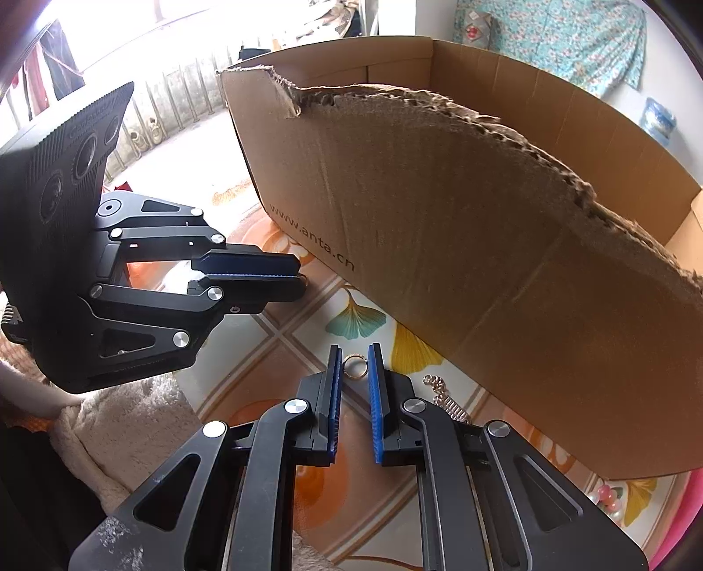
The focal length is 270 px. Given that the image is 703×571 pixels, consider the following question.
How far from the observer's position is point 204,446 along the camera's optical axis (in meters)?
0.06

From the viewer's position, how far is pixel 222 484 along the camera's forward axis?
50 mm

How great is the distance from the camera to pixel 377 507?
0.08 meters

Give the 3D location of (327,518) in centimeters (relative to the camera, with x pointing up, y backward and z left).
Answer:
(-9.4, -8.0, 1.3)

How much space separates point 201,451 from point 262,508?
2.6 cm

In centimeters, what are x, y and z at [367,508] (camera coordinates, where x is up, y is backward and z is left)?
(-8.9, -8.3, -0.3)

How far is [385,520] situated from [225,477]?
0.07m

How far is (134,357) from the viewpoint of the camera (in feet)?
0.26

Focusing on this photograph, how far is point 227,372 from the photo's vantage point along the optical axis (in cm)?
12.0

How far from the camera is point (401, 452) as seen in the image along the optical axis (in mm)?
66

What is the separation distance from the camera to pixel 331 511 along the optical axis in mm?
82

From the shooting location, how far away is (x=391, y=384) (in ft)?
0.30

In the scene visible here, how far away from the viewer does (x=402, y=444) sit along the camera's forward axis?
6.8 centimetres

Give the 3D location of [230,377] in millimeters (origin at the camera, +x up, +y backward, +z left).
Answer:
(-44, -118, 64)

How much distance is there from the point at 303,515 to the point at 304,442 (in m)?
0.05
